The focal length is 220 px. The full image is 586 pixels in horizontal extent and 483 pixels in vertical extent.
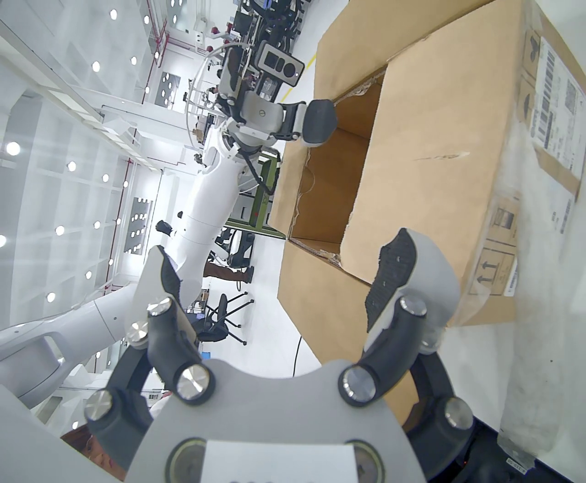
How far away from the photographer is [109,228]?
537.4 centimetres

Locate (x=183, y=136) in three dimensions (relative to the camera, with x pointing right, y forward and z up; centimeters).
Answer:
(-228.3, 482.6, 216.7)

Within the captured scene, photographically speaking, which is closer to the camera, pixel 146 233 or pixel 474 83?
pixel 474 83

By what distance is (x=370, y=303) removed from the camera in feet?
0.296

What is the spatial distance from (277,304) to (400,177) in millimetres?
2283

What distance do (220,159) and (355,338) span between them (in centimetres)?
32.1

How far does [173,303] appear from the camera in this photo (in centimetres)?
8.3

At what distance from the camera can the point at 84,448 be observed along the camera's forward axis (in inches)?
24.01

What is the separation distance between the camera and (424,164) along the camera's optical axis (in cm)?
17.0

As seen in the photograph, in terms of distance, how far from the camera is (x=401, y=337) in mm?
64

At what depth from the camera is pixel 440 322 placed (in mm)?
73

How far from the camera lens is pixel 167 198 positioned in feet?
18.625

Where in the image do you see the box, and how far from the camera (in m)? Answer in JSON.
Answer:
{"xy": [412, 160], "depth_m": 0.181}

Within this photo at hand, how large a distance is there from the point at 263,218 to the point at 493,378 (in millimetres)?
1846

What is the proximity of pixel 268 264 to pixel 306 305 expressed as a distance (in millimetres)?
2523

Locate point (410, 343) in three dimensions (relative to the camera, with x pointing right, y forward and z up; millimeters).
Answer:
(37, 63, -32)

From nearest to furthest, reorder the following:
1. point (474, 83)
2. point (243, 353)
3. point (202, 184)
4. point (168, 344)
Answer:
point (168, 344)
point (474, 83)
point (202, 184)
point (243, 353)

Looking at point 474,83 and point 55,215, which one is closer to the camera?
point 474,83
